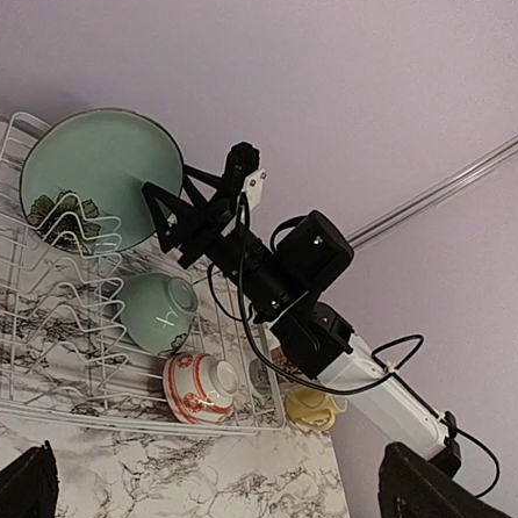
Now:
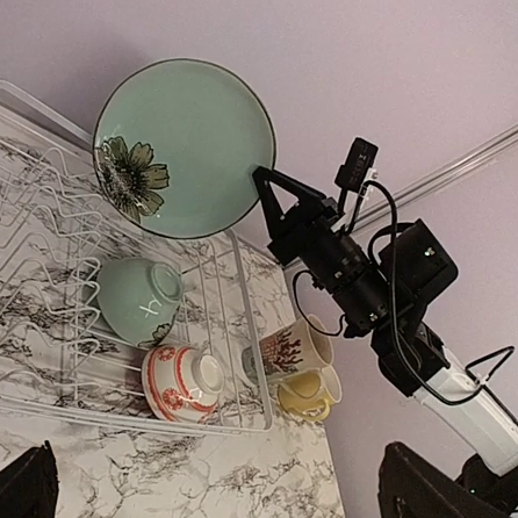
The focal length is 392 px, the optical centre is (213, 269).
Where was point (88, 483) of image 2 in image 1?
[102, 487]
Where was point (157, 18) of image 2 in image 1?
[164, 43]
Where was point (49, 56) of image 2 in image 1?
[61, 80]
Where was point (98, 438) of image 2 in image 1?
[111, 445]
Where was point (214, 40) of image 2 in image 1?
[218, 63]
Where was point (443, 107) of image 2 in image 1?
[442, 121]
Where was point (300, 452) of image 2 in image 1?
[306, 461]
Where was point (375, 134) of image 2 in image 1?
[377, 149]
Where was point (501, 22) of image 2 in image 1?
[496, 36]
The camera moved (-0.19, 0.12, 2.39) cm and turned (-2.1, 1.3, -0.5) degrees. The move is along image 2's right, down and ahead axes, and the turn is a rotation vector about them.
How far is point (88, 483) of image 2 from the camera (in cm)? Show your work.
In image 1: (102, 487)
Lens distortion: too large to triangulate
Depth ~ 34.1 cm
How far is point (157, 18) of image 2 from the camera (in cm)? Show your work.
In image 1: (164, 43)
Lens distortion: too large to triangulate
Depth ~ 44.1 cm
